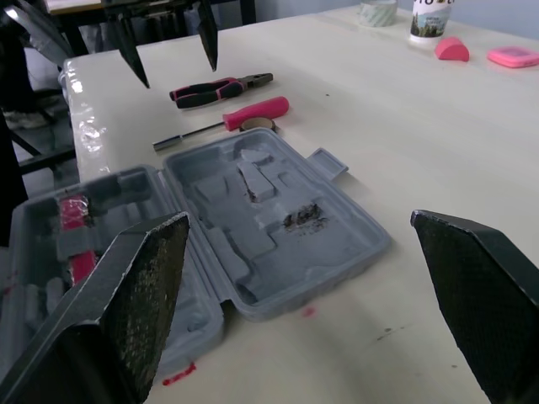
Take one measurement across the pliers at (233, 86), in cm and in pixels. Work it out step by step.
True size ≈ 14.7 cm
Endpoints: (173, 100), (272, 78)
Size in pixels = √((272 − 173)² + (100 − 78)²) = 101 px
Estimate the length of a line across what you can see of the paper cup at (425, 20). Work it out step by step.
True size ≈ 5.4 cm
Endpoints: (413, 19), (446, 22)
Size in pixels = √((446 − 413)² + (22 − 19)²) = 33 px
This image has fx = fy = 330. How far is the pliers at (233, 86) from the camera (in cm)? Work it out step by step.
Distance = focal length × true size ÷ size in pixels = 330 × 14.7 ÷ 101 = 48.0 cm
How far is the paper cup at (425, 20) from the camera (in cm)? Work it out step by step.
Distance = focal length × true size ÷ size in pixels = 330 × 5.4 ÷ 33 = 54.0 cm
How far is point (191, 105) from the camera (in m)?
0.45
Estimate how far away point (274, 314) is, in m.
0.21
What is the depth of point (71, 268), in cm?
23.6
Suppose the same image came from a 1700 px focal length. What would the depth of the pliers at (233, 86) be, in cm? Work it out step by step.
Distance = focal length × true size ÷ size in pixels = 1700 × 14.7 ÷ 101 = 247.4 cm
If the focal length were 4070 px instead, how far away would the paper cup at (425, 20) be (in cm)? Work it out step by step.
Distance = focal length × true size ÷ size in pixels = 4070 × 5.4 ÷ 33 = 666.0 cm
